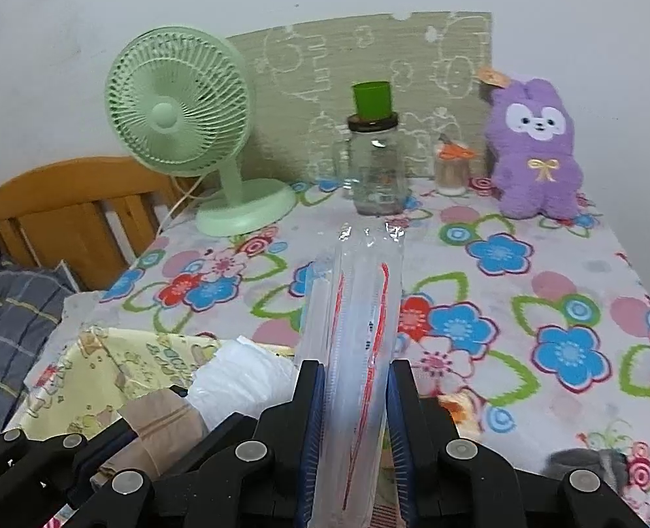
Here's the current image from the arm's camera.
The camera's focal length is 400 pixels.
Of the two, the spot at pixel (108, 40) and the spot at pixel (361, 456), the one nearest the camera is the spot at pixel (361, 456).
From the viewpoint of this photo, the spot at pixel (88, 360) is 29.5 cm away.
With the spot at pixel (485, 468) set to zero depth, the spot at pixel (253, 391) sits at 6.5 cm.
The scene depth at the spot at pixel (568, 304) is 36.7 cm.
The spot at pixel (108, 40) and the spot at pixel (568, 304) are 89.4 cm apart.
Looking through the camera, the spot at pixel (392, 255) is about 14.0 cm away.
